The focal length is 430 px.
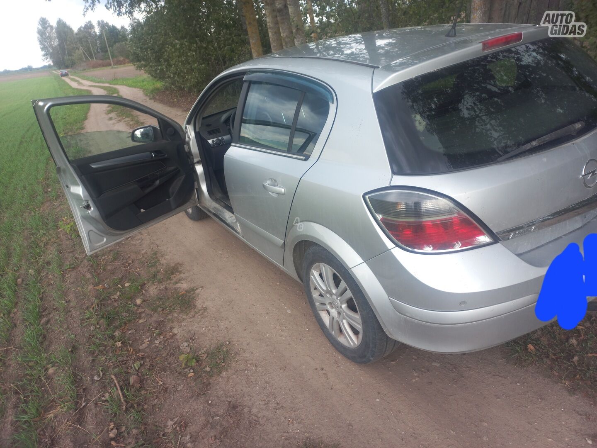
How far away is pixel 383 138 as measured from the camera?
2.18m

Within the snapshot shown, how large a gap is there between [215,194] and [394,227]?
8.95ft

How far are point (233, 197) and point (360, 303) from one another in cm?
166

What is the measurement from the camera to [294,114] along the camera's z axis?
2908 millimetres

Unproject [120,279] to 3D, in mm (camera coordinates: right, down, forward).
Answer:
(-1811, 564, 4355)

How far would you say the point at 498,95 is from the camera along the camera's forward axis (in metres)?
2.22

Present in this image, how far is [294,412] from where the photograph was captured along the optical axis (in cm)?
258

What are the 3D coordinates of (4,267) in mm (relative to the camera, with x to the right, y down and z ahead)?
(-3381, 499, 4918)

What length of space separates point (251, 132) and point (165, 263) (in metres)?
1.94

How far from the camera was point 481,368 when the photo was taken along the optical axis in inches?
104

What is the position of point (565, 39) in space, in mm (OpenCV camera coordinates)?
(1650, -1142, 2643)

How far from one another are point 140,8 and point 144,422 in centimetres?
1389

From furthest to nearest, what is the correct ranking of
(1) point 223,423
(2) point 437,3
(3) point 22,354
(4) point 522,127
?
(2) point 437,3, (3) point 22,354, (1) point 223,423, (4) point 522,127

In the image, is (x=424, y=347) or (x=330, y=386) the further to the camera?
(x=330, y=386)

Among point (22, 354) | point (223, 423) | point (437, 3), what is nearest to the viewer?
point (223, 423)

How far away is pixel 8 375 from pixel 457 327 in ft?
10.7

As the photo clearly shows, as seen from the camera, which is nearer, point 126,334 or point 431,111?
point 431,111

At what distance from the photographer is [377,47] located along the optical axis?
2789 millimetres

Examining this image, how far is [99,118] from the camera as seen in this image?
16000 millimetres

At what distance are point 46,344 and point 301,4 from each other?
1460 centimetres

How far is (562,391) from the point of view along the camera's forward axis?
239 centimetres

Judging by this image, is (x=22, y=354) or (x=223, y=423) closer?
(x=223, y=423)

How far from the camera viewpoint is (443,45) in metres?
2.42
